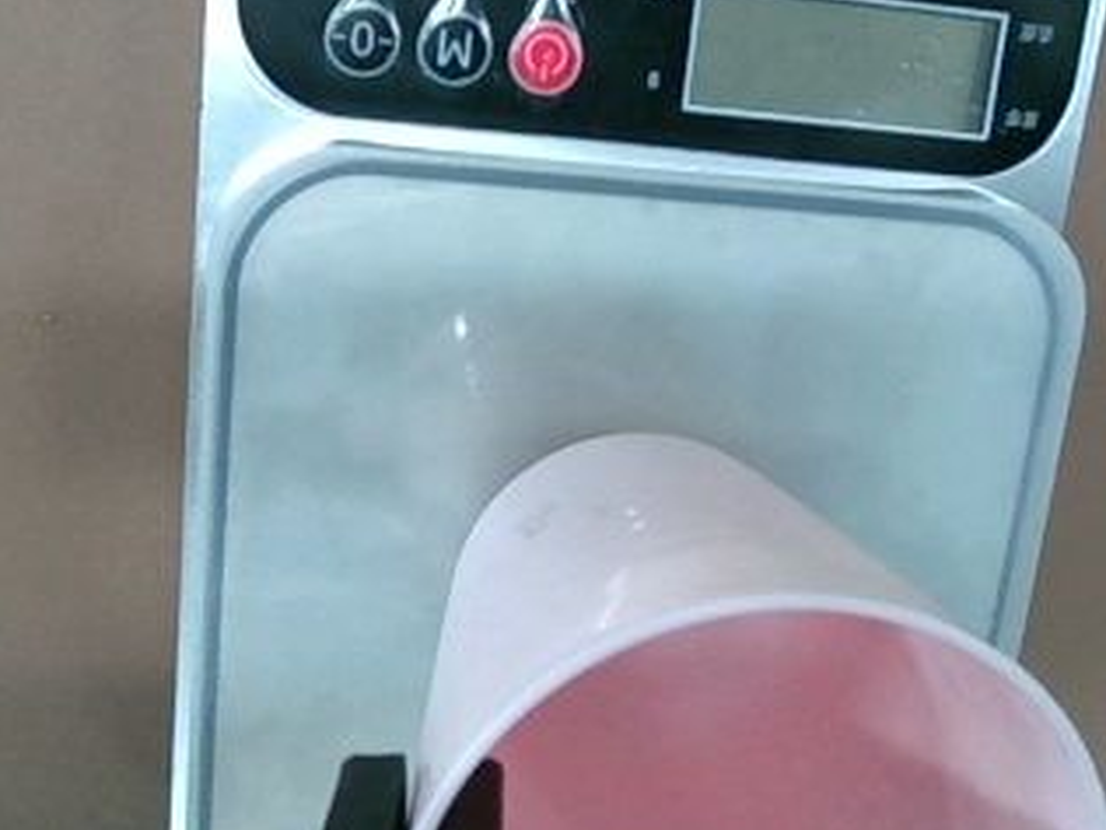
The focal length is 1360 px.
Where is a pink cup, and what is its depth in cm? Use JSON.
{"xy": [747, 733], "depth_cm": 20.5}
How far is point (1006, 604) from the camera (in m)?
0.241
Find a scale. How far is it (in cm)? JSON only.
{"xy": [621, 120], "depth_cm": 22.1}
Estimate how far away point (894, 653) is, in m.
0.180
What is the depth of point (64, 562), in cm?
24.6
